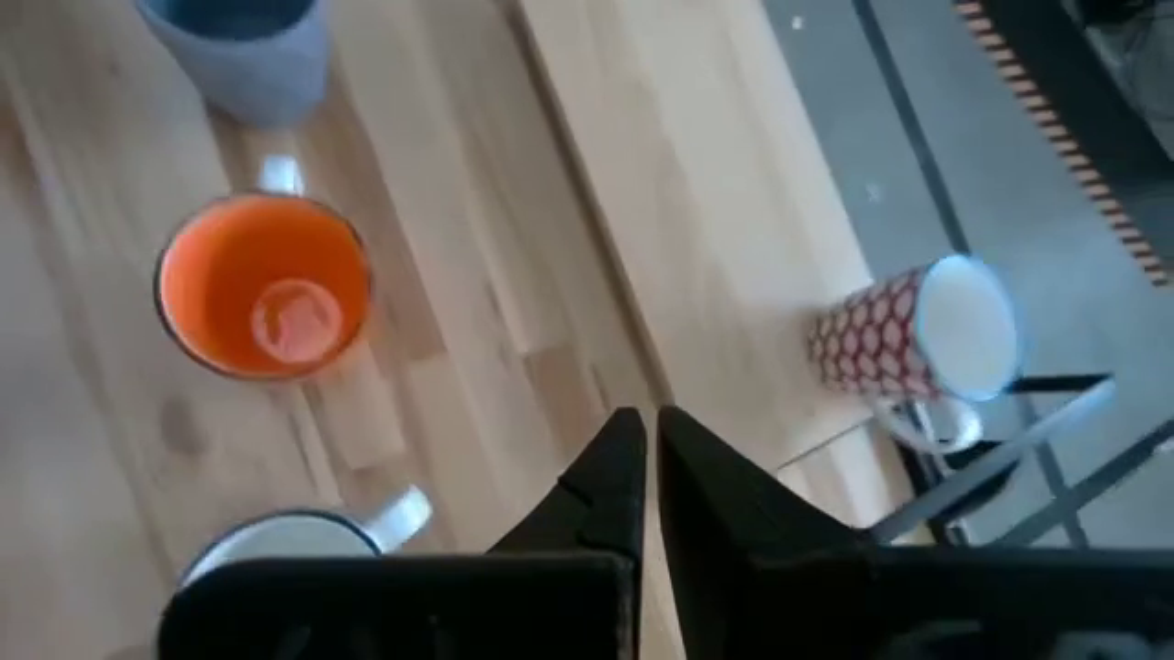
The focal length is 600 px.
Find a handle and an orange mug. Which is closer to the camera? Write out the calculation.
Handle: pixel (397, 523), depth ≈ 27.1 cm
Orange mug: pixel (263, 274), depth ≈ 30.7 cm
Comparison: 27.1 < 30.7
Closer to the camera: handle
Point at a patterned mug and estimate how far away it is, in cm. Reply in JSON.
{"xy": [914, 341], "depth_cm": 32.8}
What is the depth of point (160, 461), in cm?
32.2
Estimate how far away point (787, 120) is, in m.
0.457
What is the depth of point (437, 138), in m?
0.406
